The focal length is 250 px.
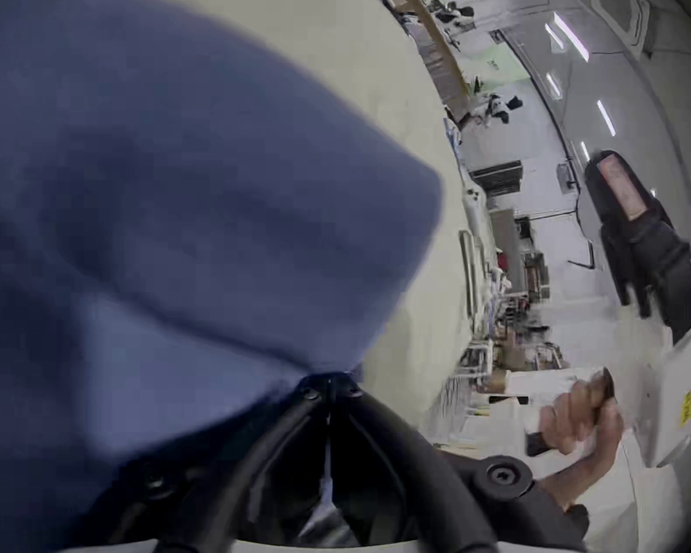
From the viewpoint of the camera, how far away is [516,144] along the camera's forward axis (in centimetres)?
341.1

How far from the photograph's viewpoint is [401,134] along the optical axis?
0.820 ft

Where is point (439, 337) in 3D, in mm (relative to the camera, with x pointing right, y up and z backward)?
(119, -76, -295)

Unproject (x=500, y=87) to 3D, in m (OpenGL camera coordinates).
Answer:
(2.918, 3.310, -3.062)

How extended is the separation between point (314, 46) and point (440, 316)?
31.5 centimetres

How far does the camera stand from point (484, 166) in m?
3.880

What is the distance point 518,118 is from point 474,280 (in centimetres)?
493.9

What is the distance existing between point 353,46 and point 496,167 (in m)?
5.073

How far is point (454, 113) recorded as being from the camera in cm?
325.6

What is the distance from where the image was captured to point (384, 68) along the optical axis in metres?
0.253

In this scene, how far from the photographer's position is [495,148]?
361.7cm

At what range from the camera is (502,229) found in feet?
9.656

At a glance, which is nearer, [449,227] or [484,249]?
[449,227]

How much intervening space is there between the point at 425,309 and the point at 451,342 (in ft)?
0.380

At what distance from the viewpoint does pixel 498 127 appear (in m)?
3.420

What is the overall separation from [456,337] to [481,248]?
1.190ft

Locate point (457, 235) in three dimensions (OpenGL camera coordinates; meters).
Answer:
(0.206, 0.072, -0.424)

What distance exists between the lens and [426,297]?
26.5 centimetres

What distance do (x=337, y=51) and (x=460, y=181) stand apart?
506 mm
